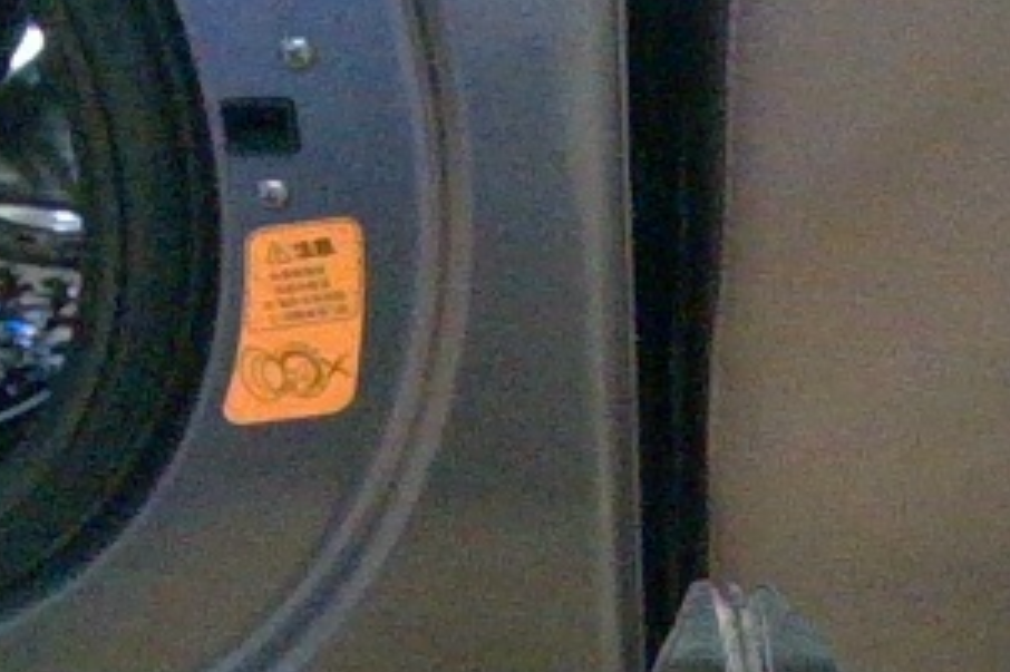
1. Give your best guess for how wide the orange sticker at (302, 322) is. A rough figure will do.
Best guess: 3 centimetres.
